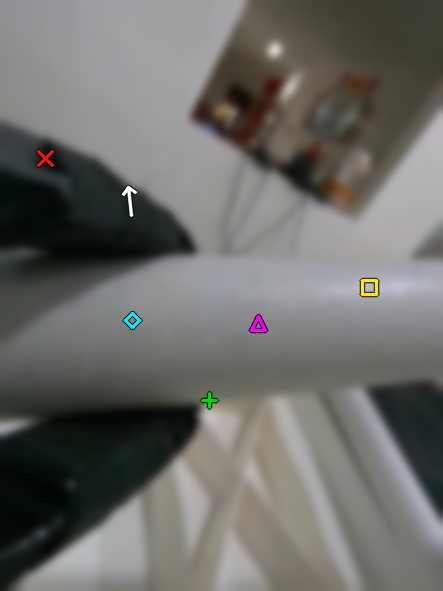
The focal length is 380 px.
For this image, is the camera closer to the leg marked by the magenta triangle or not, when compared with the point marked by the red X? no
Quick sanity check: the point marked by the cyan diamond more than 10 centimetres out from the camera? no
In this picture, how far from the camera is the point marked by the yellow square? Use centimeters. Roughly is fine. 9 centimetres
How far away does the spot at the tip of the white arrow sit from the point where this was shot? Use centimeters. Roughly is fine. 7 centimetres
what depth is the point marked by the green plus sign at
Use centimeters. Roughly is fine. 9 centimetres
